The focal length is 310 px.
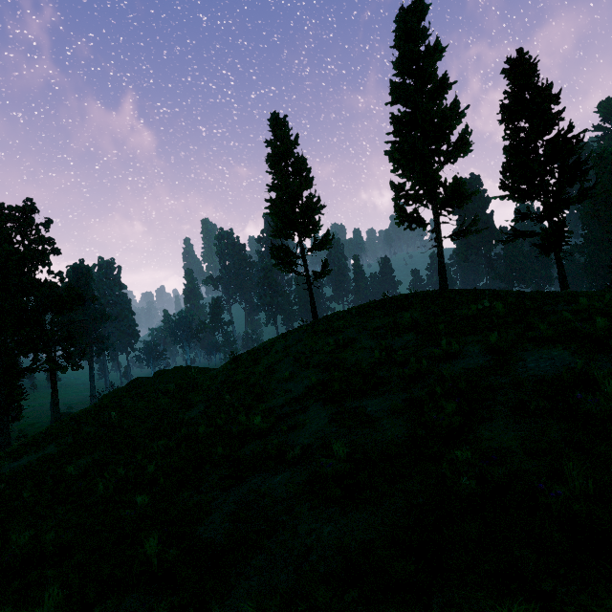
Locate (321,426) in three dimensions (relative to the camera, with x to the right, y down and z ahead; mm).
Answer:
(347, 2637, 6723)

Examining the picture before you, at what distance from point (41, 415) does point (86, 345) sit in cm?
2148

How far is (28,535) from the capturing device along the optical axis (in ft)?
16.7

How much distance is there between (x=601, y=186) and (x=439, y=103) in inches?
3304

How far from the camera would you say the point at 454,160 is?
1709 cm

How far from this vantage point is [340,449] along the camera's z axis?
445cm

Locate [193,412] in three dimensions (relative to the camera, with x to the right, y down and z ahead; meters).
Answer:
(-5.90, 5.60, 16.06)

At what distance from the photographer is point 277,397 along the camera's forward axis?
12.0m

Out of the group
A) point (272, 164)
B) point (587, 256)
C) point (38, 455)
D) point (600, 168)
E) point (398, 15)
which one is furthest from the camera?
point (587, 256)

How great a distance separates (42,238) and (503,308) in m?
46.0

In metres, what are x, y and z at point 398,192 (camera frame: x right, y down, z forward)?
(5.35, -6.57, 17.75)

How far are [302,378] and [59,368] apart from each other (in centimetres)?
3313

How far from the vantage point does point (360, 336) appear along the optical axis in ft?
46.0

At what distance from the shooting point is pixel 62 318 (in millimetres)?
69375

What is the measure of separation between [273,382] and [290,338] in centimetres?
504

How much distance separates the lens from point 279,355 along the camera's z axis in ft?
58.0

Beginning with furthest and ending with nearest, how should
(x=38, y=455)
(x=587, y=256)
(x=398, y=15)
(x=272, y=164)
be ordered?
(x=587, y=256) > (x=272, y=164) > (x=398, y=15) > (x=38, y=455)

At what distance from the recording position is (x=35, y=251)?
1373 inches

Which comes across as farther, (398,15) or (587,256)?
(587,256)

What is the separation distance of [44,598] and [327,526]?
3342 millimetres

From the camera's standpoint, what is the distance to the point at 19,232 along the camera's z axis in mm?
35406

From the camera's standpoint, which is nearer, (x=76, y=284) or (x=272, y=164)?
(x=272, y=164)
